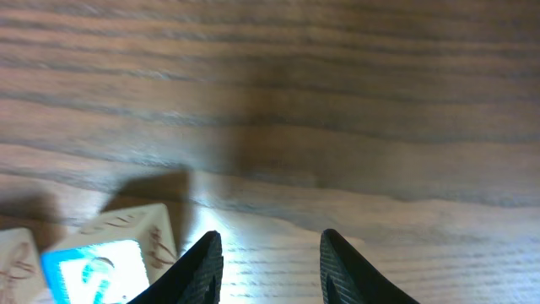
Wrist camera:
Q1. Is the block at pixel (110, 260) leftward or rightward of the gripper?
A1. Left.

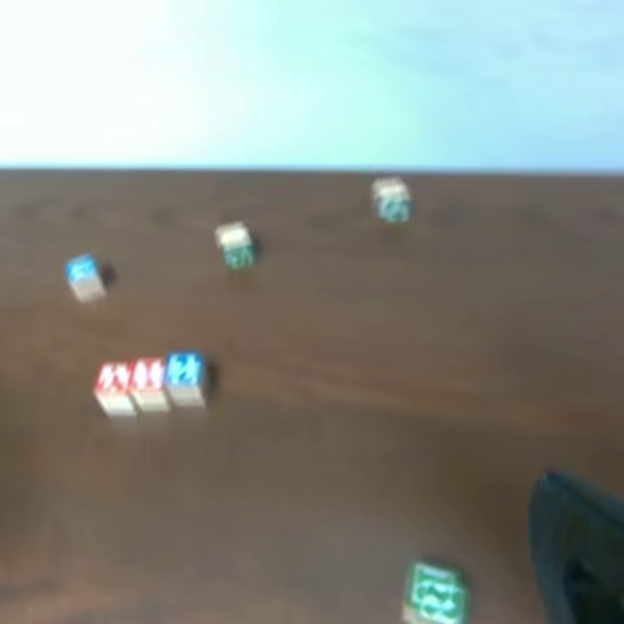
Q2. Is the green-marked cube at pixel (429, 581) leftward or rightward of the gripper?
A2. Right.

